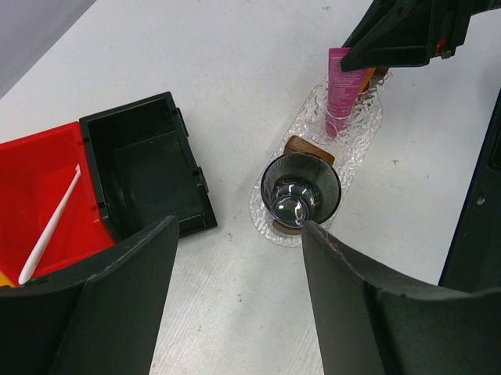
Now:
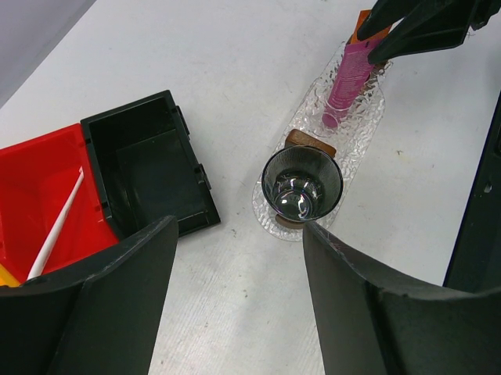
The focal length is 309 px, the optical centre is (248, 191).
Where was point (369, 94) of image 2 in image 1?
[369, 104]
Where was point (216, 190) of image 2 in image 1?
[213, 193]
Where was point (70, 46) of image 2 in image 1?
[70, 43]
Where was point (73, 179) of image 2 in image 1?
[70, 177]
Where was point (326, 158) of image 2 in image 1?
[325, 165]
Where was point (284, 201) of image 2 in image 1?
[281, 206]
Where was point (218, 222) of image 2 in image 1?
[215, 225]
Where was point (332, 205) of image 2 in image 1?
[329, 213]
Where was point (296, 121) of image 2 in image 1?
[296, 127]
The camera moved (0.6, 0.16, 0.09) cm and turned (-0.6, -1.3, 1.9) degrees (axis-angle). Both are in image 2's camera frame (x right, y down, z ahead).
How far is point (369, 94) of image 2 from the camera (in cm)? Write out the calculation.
Match in image 1: (369, 104)
Lens distortion: small
With the camera's turn undone = (369, 104) rotated by (0.6, 1.3, -1.9) degrees = (374, 96)
Shift in x = 374 - 369 = 5 px, too small to triangulate
Depth by eye ≈ 46.9 cm
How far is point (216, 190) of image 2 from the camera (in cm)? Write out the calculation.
Match in image 1: (213, 193)
Lens distortion: small
With the camera's turn undone = (213, 193) rotated by (0.6, 1.3, -1.9) degrees = (220, 191)
Shift in x = 220 - 216 = 4 px, too small to triangulate
Depth by eye ≈ 43.3 cm
